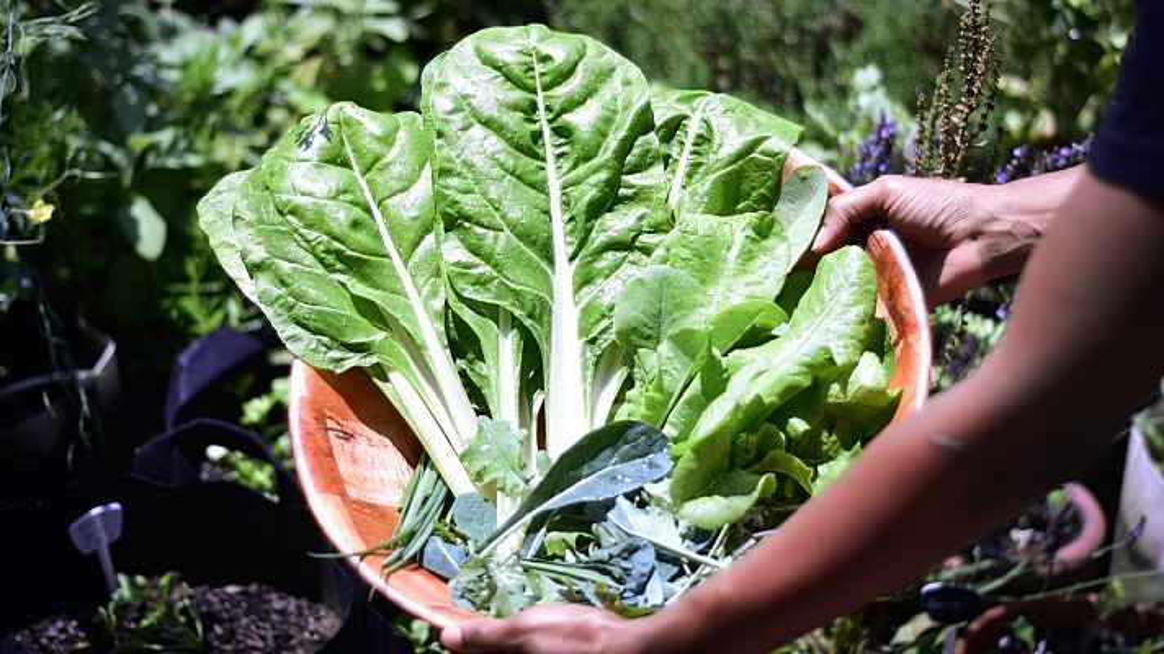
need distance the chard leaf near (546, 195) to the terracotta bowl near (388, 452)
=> Approx. 0.20 meters
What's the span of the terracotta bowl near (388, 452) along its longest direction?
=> Approx. 0.40 meters
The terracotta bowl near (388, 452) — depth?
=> Approx. 1.20 meters
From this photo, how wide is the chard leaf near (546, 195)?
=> Approx. 0.14 meters
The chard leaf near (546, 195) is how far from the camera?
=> Approx. 1.23 meters
